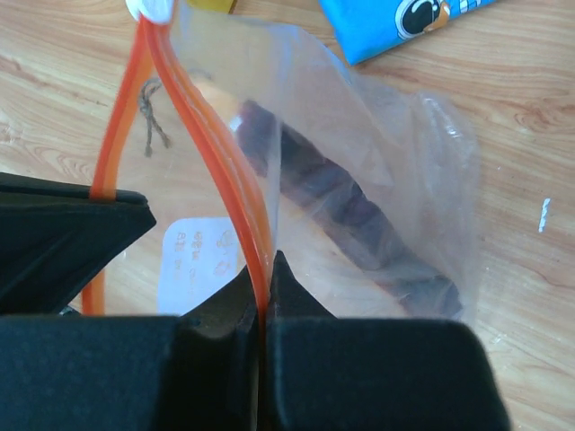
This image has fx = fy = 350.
| farther from camera (pixel (491, 267) vs pixel (123, 279)) | pixel (123, 279) |
| farther from camera (pixel (361, 154) vs pixel (255, 277)) | pixel (361, 154) |
| farther from camera (pixel (121, 232) vs pixel (521, 301)) | pixel (521, 301) |
| lens-to-pixel (371, 215) distance (cm) | 30.4 |
